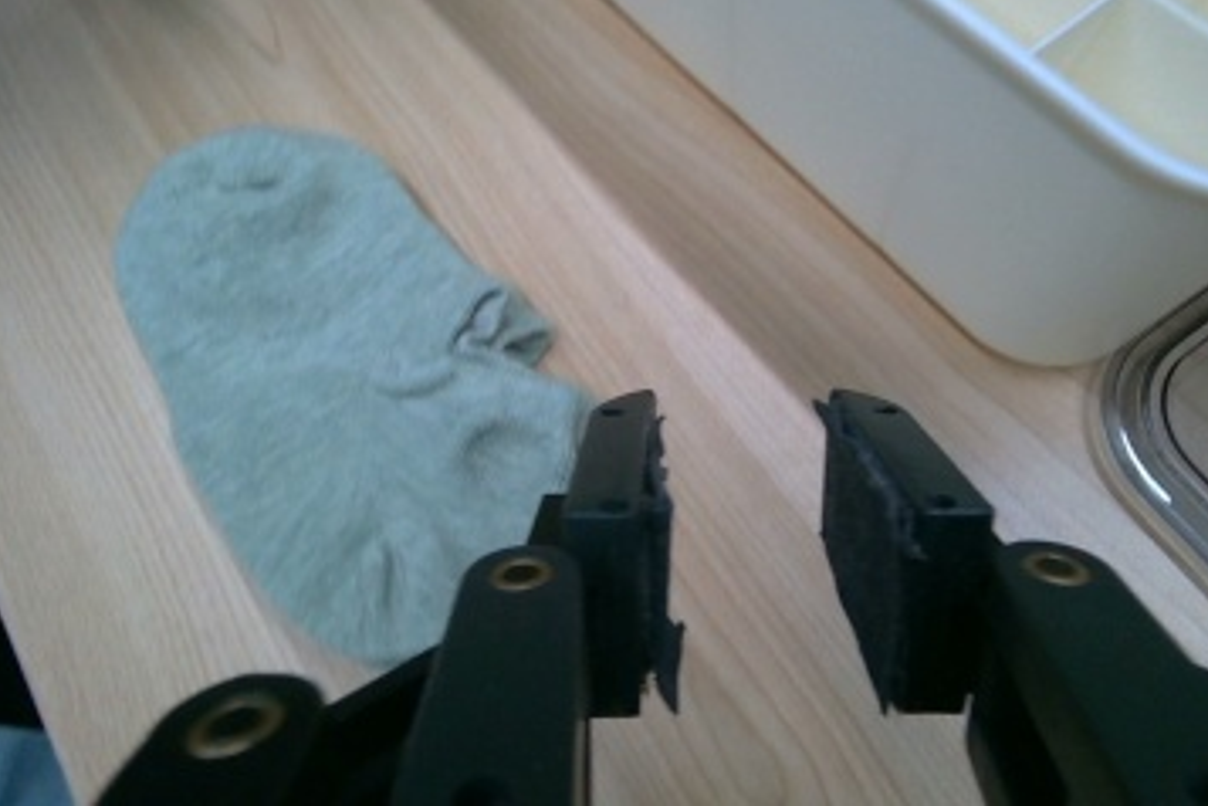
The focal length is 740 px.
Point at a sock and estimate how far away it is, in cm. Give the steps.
Location: (336, 414)
Edge pixels: (202, 504), (452, 241)
Size in pixels = sqrt((452 - 202)^2 + (504 - 241)^2) = 363 px
Real size: about 8.9 cm
Depth = focal length * real size / size in pixels = 740 * 8.9 / 363 = 18.1 cm
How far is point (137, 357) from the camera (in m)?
0.190
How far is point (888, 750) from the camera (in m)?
0.150
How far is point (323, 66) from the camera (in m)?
0.224
